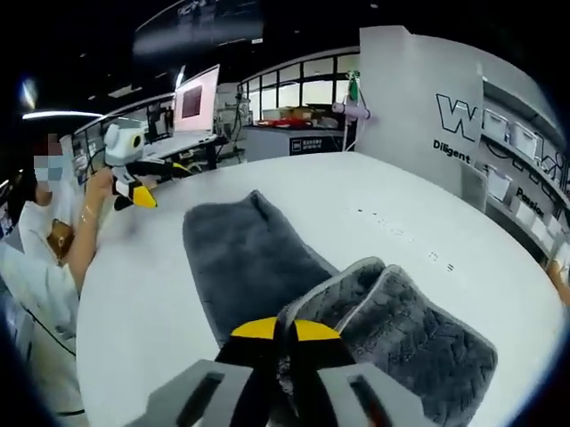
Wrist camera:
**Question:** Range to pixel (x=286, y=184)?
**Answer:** 0.501 m.

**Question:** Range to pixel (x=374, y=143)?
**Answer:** 2.127 m.

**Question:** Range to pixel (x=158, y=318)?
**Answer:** 0.173 m.

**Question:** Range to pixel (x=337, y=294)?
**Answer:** 0.135 m.

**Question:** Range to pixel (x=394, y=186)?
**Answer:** 0.533 m.

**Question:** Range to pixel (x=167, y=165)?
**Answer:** 0.332 m.

